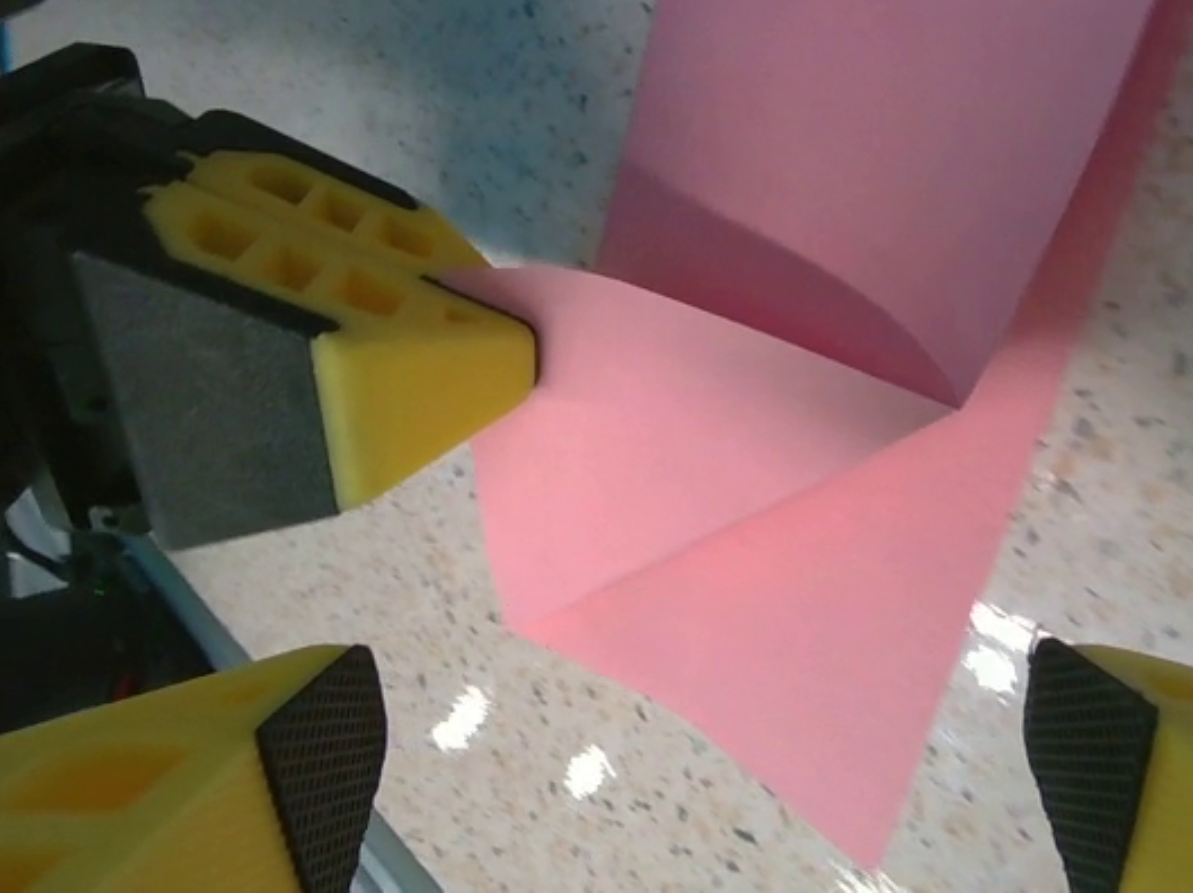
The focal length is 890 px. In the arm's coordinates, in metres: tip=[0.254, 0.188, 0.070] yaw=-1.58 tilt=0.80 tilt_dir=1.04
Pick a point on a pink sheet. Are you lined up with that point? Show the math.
Pink sheet: at (747, 510)
Going straight down, the gripper lands at: (973, 549)
Gap right in the picture ~ -0.039 m
Gap up in the picture ~ 0.002 m
Picture right, in the arm's axes = (cos(yaw), sin(yaw)) = (cos(-1.58), sin(-1.58)) = (-0.009, -1.000)
Picture up, in the arm's axes = (-sin(yaw), cos(yaw)) = (1.000, -0.009)
Move = gap right * picture right + gap up * picture up = -0.039 * (-0.009, -1.000) + 0.002 * (1.000, -0.009) = (0.002, 0.039) m
New position = tip + move = (0.254, 0.188) + (0.002, 0.039) = (0.256, 0.227) m
Distance to move = sqrt(0.002**2 + 0.039**2) = 0.039 m
Lined up (within 0.02 m)? 0.039 >= 0.02, so no
